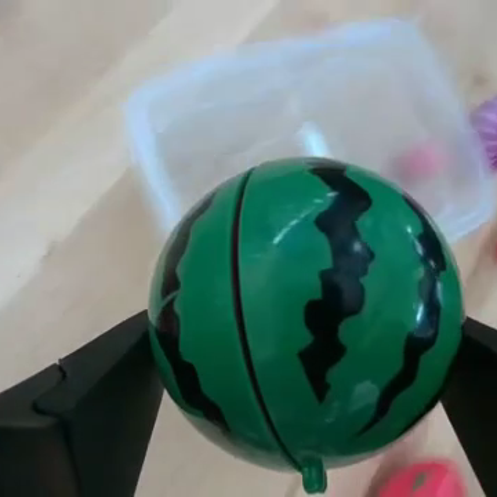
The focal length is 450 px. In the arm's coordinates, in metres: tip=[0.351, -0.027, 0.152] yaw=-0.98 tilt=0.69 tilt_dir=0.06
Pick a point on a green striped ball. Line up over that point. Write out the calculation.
Green striped ball: at (307, 311)
Where the gripper would land: (303, 331)
Offset right in the picture ≈ -0.016 m
Offset up in the picture ≈ 0.001 m
Picture right, in the arm's axes = (cos(yaw), sin(yaw)) = (cos(-0.98), sin(-0.98)) = (0.557, -0.830)
Picture up, in the arm's axes = (-sin(yaw), cos(yaw)) = (0.830, 0.557)
Move = offset right × picture right + offset up × picture up = -0.016 × (0.557, -0.830) + 0.001 × (0.830, 0.557) = (-0.008, 0.014) m
Goal = tip + move = (0.351, -0.027) + (-0.008, 0.014) = (0.343, -0.013) m
Distance to move = √((-0.008)² + 0.014²) = 0.016 m
Lined up before the move (within 0.02 m)? 0.016 < 0.02, so yes
